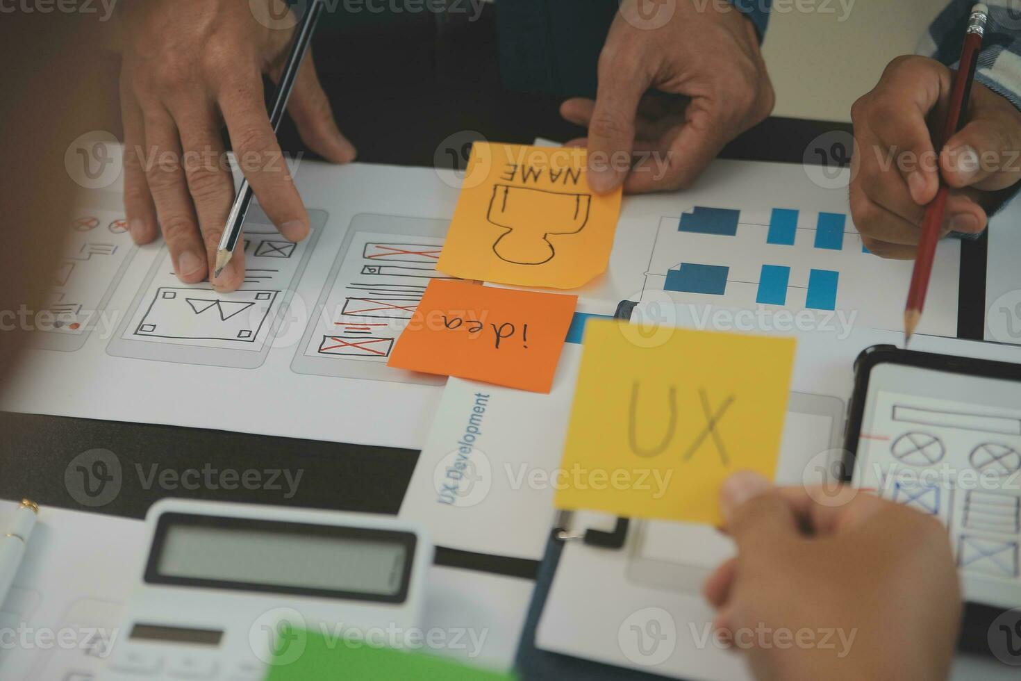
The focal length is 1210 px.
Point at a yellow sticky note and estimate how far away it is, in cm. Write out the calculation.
Position in the image: (671, 420)
Edges: (564, 471), (792, 360)
Size in pixels = sqrt((792 - 564)**2 + (471 - 360)**2) = 254 px
Real size ~ 8.7 cm
Depth = focal length * real size / size in pixels = 1210 * 8.7 / 254 = 41.4 cm
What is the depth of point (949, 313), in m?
0.517
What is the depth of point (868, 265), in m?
0.536
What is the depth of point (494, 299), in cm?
53.8
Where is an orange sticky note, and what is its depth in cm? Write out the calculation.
Position in the image: (487, 334)
Edges: (401, 334), (565, 334)
Size in pixels = 565 - 401 = 164 px
Real size ~ 7.1 cm
Depth = focal length * real size / size in pixels = 1210 * 7.1 / 164 = 52.4 cm
